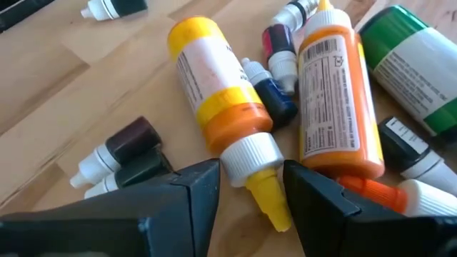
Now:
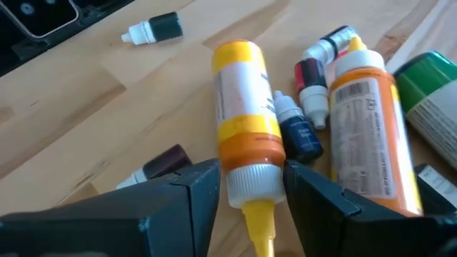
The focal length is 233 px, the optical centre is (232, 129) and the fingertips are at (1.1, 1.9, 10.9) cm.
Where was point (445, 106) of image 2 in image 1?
[410, 57]
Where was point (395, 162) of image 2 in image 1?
[360, 115]
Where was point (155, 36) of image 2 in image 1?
[117, 10]
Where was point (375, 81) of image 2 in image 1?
[342, 38]
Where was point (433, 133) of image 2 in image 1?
[398, 86]
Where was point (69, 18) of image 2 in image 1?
out of view
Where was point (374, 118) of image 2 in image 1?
[341, 74]
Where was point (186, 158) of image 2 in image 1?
[151, 129]
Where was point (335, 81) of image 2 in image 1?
[303, 42]
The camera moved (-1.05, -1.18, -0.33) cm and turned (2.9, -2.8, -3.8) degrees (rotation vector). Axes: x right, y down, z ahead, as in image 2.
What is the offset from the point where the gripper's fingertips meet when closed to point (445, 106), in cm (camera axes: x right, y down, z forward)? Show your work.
In image 1: (410, 57)
Lens distortion: small
Corrected for the turn = (410, 57) rotated by (-2.9, 2.8, 3.8) degrees = (430, 80)
Disparity in y = 80 - 106 = -26 px
Pixels from centre = 80 - 129 = -49 px
Depth = (focal length * move down - pixels from centre * move ahead) / disparity = (233 * (-1.18) - (-49) * (-0.33)) / (-26) = (-274.94 - 16.17) / (-26) = -291.11 / (-26) = 11.2 cm
Right of the camera ~ 10.4 cm
Down from the camera ~ -1.1 cm
Offset = (right, down, depth) - fingertips = (10.4, -1.1, 11.2) - (1.1, 1.9, 10.9) = (9.3, -3.0, 0.3) cm
Is that point where the fingertips would close? no
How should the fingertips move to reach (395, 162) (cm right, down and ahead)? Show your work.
In image 1: (360, 115)
Lens distortion: small
Corrected for the turn = (360, 115) rotated by (-2.9, 2.8, 3.8) degrees = (375, 136)
Disparity in y = 136 - 162 = -26 px
Pixels from centre = 136 - 129 = 7 px
Depth = (focal length * move down - pixels from centre * move ahead) / disparity = (233 * (-1.18) - 7 * (-0.33)) / (-26) = (-274.94 - (-2.31)) / (-26) = -272.63 / (-26) = 10.5 cm
Right of the camera = (x - centre x) * depth / focal length = (395 - 232) * 10.5 / 233 = 7.3 cm
Down from the camera = (y - centre y) * depth / focal length = (162 - 129) * 10.5 / 233 = 1.5 cm
Offset = (right, down, depth) - fingertips = (7.3, 1.5, 10.5) - (1.1, 1.9, 10.9) = (6.2, -0.4, -0.4) cm
Is that point where the fingertips would close? no
